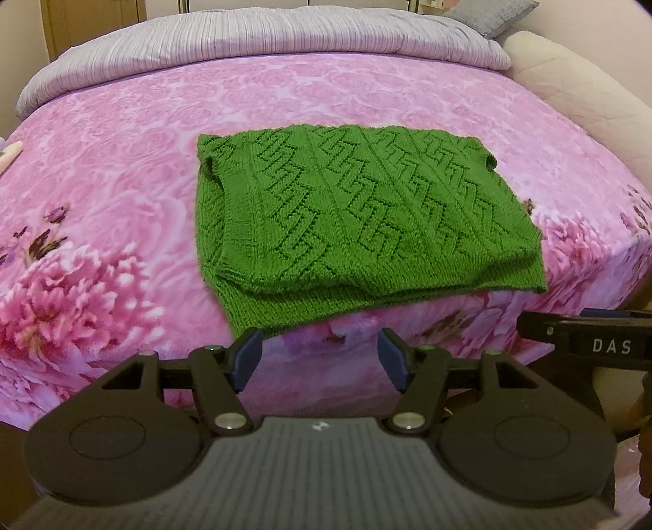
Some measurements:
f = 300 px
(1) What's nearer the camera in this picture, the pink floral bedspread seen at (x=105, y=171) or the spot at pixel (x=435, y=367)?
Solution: The spot at pixel (x=435, y=367).
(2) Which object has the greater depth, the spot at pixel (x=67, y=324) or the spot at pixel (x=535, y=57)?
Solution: The spot at pixel (x=535, y=57).
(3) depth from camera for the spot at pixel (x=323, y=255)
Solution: 9.5 inches.
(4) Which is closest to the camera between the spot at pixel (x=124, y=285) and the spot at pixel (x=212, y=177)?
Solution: The spot at pixel (x=124, y=285).
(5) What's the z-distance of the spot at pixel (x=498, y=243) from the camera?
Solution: 10.3 inches.
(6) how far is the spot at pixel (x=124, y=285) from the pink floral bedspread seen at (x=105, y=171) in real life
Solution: 9.8 inches.
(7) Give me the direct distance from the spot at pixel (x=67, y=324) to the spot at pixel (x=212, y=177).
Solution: 8.6 inches.
